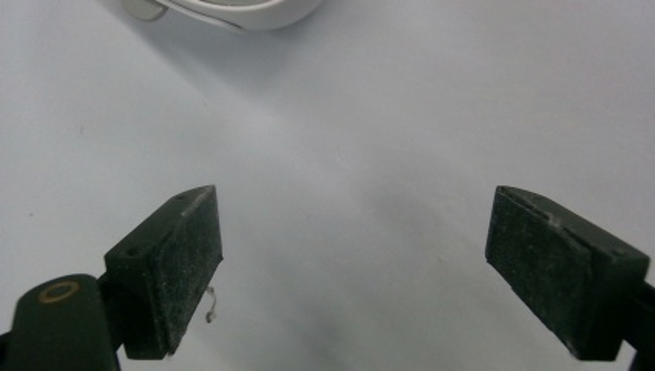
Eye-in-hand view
(1) Assess if the surface at <111, 228> is at a larger distance from the camera than the surface at <624, 98>.
Solution: yes
(2) How far is the surface at <349, 47> away from the surface at <111, 228>? Answer in a sentence.
Solution: The estimated distance from the surface at <111, 228> to the surface at <349, 47> is 5.9 inches.
(3) Check: the surface at <349, 47> nearer than 2.6 inches to camera?
Solution: no
(4) Can you tell how far the surface at <499, 121> is from the camera? Answer in a sentence.
Solution: The range from the camera to the surface at <499, 121> is 5.6 inches.
(5) Does the gap between the lens and the surface at <420, 30> exceed 9 inches?
Solution: no
